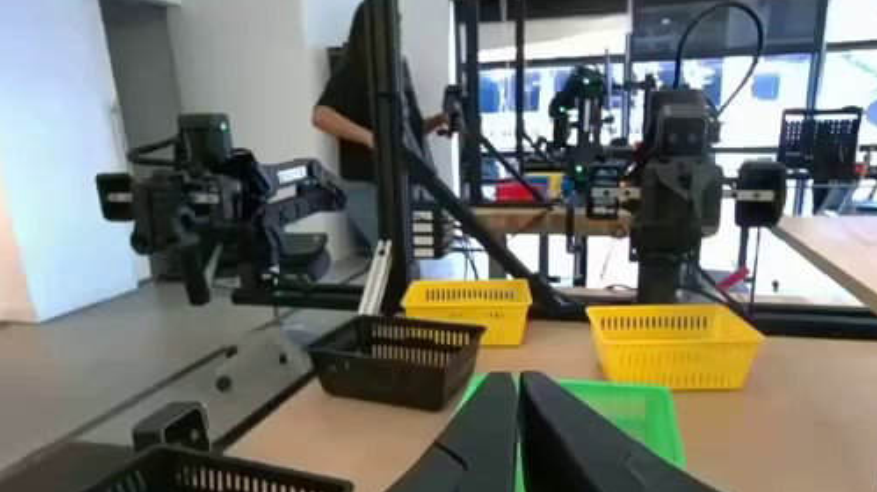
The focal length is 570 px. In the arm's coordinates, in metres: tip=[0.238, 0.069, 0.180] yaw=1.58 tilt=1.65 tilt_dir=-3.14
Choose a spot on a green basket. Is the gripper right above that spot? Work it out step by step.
Green basket: at (635, 405)
Where the gripper would land: below the picture
Error right in the picture ≈ 0.113 m
Error up in the picture ≈ 0.306 m
Picture right, in the arm's axes = (cos(yaw), sin(yaw)) = (cos(1.58), sin(1.58)) = (-0.009, 1.000)
Picture up, in the arm's axes = (-sin(yaw), cos(yaw)) = (-1.000, -0.009)
Move = error right × picture right + error up × picture up = 0.113 × (-0.009, 1.000) + 0.306 × (-1.000, -0.009) = (-0.307, 0.110) m
Goal = tip + move = (0.238, 0.069) + (-0.307, 0.110) = (-0.069, 0.179) m
Distance to move = √((-0.307)² + 0.110²) = 0.326 m
Lined up (within 0.02 m)? 0.326 ≥ 0.02, so no
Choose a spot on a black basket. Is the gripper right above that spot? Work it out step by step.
Black basket: at (178, 484)
Where the gripper would land: below the picture
Error right in the picture ≈ -0.215 m
Error up in the picture ≈ 0.238 m
Picture right, in the arm's axes = (cos(yaw), sin(yaw)) = (cos(1.58), sin(1.58)) = (-0.009, 1.000)
Picture up, in the arm's axes = (-sin(yaw), cos(yaw)) = (-1.000, -0.009)
Move = error right × picture right + error up × picture up = -0.215 × (-0.009, 1.000) + 0.238 × (-1.000, -0.009) = (-0.236, -0.217) m
Goal = tip + move = (0.238, 0.069) + (-0.236, -0.217) = (0.002, -0.148) m
Distance to move = √((-0.236)² + (-0.217)²) = 0.321 m
Lined up (within 0.02 m)? 0.321 ≥ 0.02, so no
